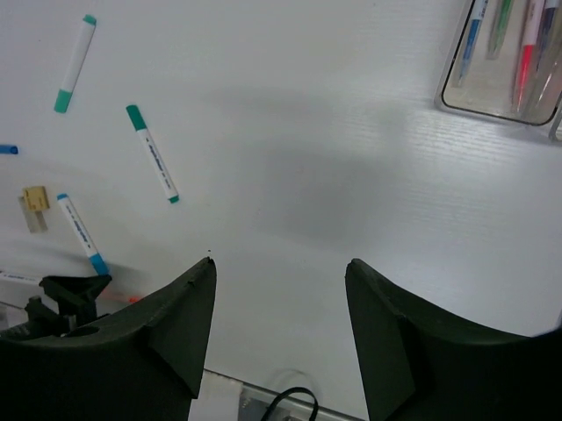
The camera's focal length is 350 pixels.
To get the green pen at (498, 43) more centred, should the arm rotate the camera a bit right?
yes

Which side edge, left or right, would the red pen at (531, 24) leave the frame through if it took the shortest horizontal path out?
right

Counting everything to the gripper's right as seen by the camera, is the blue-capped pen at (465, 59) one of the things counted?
yes

